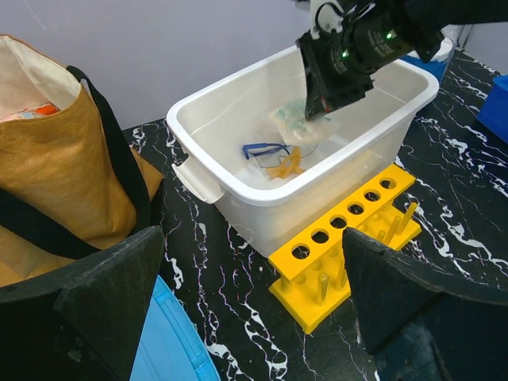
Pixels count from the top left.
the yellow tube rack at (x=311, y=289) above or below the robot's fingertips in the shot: Below.
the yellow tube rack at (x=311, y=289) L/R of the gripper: Right.
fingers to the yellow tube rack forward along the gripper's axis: 88 millimeters.
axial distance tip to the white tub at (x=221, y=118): 318 millimeters.
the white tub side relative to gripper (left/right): Left.
